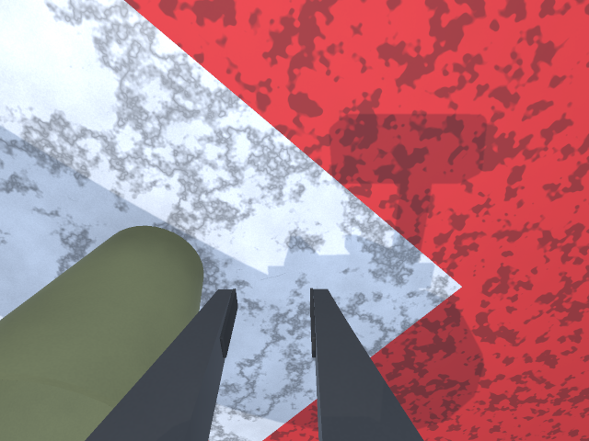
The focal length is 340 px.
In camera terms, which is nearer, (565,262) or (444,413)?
(565,262)

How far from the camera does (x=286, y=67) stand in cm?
16.7

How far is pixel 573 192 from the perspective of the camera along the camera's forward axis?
20.3 centimetres

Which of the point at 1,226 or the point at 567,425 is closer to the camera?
the point at 1,226

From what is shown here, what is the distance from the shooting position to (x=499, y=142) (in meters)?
0.19

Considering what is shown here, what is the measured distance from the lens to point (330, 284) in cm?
22.6

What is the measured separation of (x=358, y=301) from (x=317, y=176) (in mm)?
96

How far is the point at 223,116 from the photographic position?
0.18 m

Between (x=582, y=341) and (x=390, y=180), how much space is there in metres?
0.21

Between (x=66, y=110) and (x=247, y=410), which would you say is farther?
(x=247, y=410)

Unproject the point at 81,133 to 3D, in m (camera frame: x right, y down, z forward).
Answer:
(-0.111, -0.045, 0.177)

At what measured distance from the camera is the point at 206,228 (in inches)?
8.05

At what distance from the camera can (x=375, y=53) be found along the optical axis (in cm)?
16.5

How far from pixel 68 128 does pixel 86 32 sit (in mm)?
48

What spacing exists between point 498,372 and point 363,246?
0.17 metres

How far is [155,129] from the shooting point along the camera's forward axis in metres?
0.18

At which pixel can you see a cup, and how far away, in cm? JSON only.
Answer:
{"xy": [95, 333], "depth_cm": 11.6}

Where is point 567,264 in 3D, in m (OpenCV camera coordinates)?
(0.181, 0.029, 0.226)
